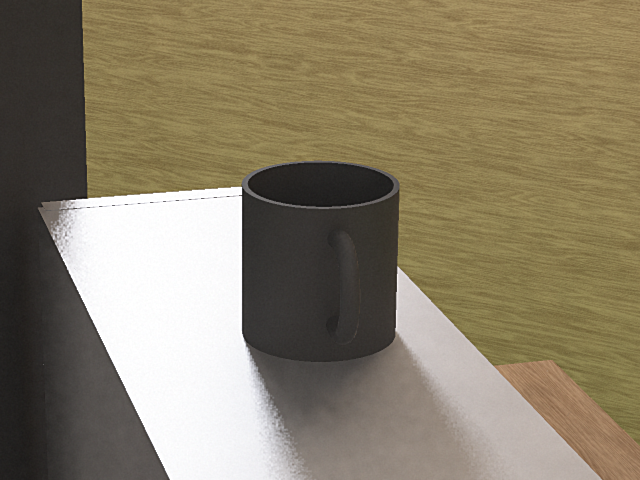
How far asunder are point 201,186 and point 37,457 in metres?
2.656

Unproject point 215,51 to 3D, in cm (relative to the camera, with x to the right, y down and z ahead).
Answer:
(-20.8, -37.6, 380.2)

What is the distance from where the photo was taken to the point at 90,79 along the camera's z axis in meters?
3.968

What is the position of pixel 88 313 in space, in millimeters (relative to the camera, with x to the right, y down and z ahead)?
(-125, 40, 1029)

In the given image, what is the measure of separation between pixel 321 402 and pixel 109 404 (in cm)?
12.8

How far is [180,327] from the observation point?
1009 millimetres

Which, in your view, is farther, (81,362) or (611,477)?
(611,477)

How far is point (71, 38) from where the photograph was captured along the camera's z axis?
1264 millimetres

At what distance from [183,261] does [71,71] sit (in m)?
0.224

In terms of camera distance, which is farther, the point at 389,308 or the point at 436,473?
the point at 389,308

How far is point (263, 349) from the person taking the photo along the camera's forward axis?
0.977m

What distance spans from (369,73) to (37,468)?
8.013ft

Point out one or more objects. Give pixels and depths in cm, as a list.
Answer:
- mug [319, 260]: 94.9 cm

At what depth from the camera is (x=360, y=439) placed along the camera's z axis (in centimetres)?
88.2

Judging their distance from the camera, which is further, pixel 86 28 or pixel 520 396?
pixel 86 28

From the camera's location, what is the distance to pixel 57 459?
3.946ft

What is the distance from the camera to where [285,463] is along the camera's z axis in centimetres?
85.7

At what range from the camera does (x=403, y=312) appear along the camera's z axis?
103.3 cm
